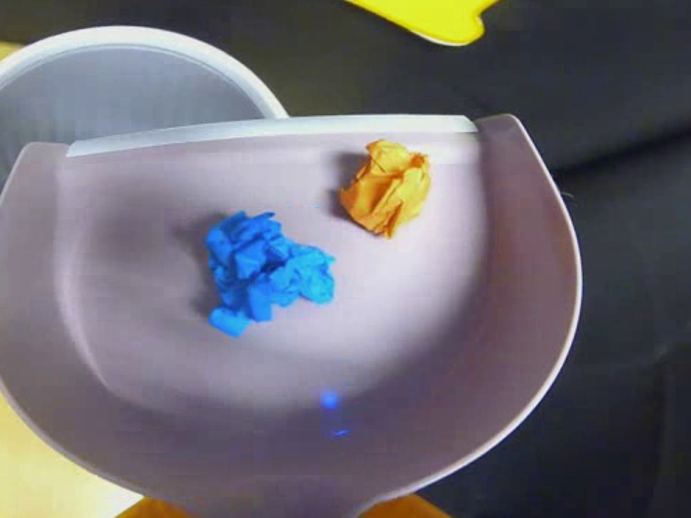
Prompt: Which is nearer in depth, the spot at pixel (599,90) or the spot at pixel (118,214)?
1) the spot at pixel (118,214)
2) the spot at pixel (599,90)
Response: 1

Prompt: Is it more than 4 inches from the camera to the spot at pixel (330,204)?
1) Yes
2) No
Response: 1

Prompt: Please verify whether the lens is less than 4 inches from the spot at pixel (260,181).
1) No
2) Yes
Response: 1

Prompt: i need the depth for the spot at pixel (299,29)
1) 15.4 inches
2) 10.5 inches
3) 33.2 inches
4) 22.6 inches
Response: 1

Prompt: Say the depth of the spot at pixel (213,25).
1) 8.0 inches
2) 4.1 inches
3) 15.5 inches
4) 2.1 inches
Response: 3

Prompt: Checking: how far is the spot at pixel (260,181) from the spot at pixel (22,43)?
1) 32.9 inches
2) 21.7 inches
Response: 2

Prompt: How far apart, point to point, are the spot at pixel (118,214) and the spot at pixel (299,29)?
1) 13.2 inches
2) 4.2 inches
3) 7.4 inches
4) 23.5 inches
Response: 1

